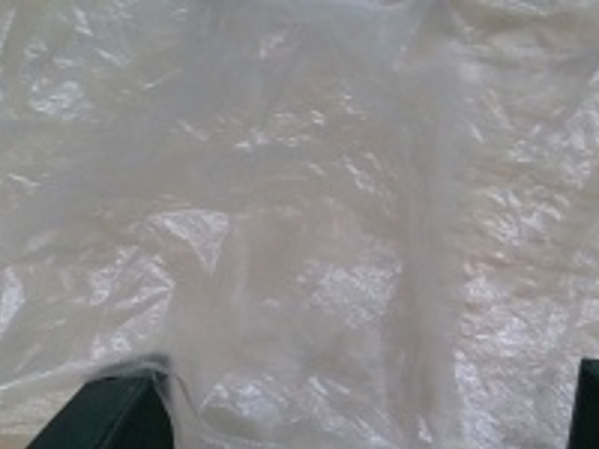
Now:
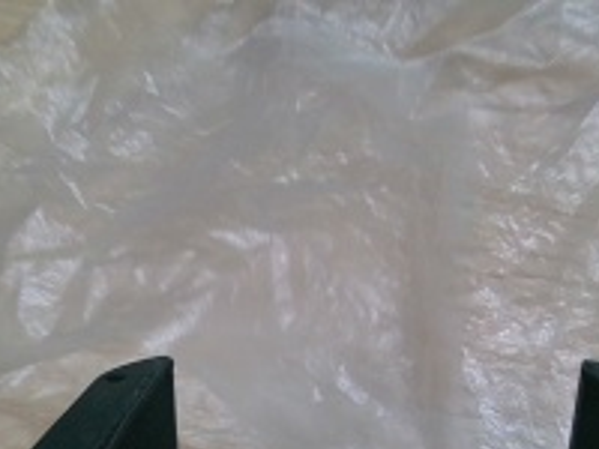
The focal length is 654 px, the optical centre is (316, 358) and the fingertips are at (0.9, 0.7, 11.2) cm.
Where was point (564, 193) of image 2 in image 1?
[571, 161]
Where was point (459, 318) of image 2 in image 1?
[452, 314]
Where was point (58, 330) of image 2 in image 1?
out of view
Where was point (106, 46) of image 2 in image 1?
out of view
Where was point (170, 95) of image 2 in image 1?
[106, 36]
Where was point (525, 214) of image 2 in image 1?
[526, 186]
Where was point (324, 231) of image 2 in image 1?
[298, 210]
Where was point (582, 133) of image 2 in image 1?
[591, 91]
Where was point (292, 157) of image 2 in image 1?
[256, 116]
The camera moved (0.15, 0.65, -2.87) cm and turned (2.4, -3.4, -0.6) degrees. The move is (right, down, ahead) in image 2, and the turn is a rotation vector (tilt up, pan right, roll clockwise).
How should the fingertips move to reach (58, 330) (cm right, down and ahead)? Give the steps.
Same point in image 1: out of view, so can't triangulate
Depth by eye ≈ 15.3 cm
Right of the camera = (x - centre x) · depth / focal length = (58 - 316) · 15.3 / 654 = -6.0 cm
Down from the camera = (y - centre y) · depth / focal length = (330 - 358) · 15.3 / 654 = -0.7 cm
Offset = (right, down, depth) - fingertips = (-6.0, -0.7, 15.3) - (0.9, 0.7, 11.2) = (-6.9, -1.4, 4.1) cm
If I closed now, would that point be between the fingertips? no
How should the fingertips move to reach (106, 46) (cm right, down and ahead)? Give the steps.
Same point in image 1: out of view, so can't triangulate
Depth by eye ≈ 21.6 cm
Right of the camera = (x - centre x) · depth / focal length = (106 - 316) · 21.6 / 654 = -6.9 cm
Down from the camera = (y - centre y) · depth / focal length = (46 - 358) · 21.6 / 654 = -10.3 cm
Offset = (right, down, depth) - fingertips = (-6.9, -10.3, 21.6) - (0.9, 0.7, 11.2) = (-7.8, -11.0, 10.4) cm
If I closed now, would that point be between the fingertips? no
